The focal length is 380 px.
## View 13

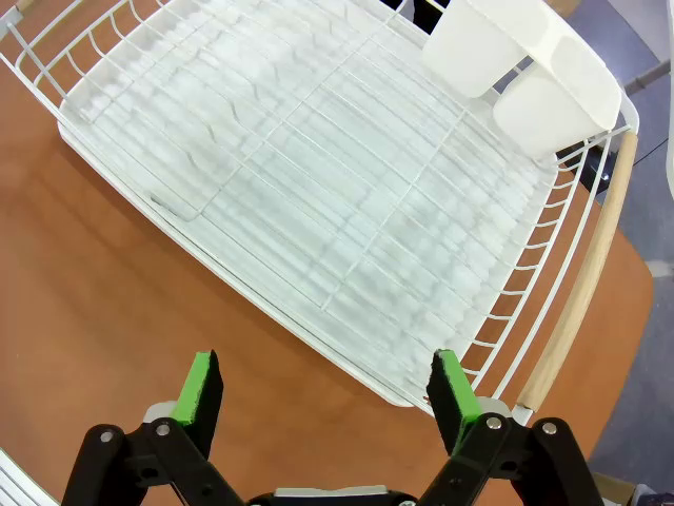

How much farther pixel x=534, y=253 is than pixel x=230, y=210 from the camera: 4.9cm.
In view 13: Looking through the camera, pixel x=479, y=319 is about 31.9cm away.
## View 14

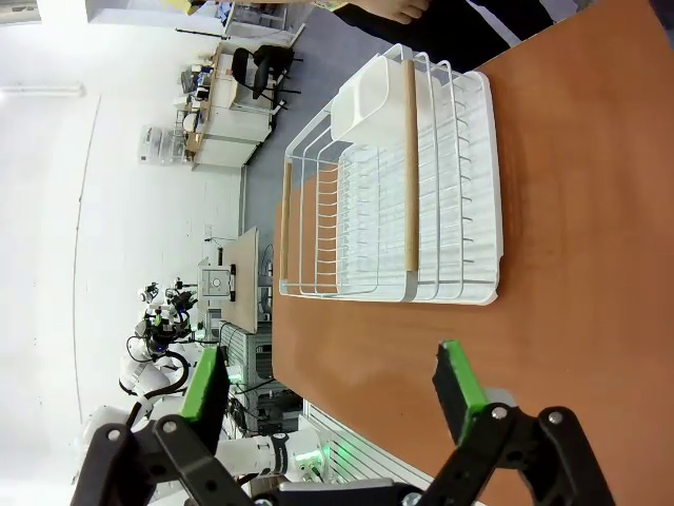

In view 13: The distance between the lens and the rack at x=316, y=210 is 30.2cm.
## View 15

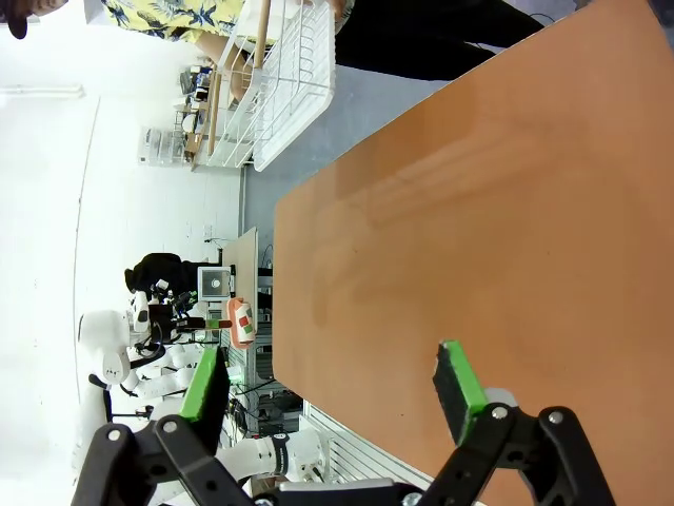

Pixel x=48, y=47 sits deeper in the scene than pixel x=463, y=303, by 188.7cm.
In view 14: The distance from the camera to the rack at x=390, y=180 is 64.1cm.
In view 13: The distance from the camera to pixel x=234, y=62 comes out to 29.9cm.
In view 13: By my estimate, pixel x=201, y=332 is 27.6cm from the camera.
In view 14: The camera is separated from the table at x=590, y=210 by 32.5cm.
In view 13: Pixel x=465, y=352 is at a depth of 31.3cm.
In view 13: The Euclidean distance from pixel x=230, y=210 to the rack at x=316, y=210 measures 6.8cm.
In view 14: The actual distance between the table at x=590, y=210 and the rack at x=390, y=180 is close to 36.8cm.
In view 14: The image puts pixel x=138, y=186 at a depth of 321.3cm.
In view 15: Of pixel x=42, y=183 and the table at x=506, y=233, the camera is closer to the table at x=506, y=233.
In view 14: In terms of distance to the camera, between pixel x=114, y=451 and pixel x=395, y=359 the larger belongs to pixel x=395, y=359.
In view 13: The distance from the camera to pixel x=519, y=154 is 34.5cm.
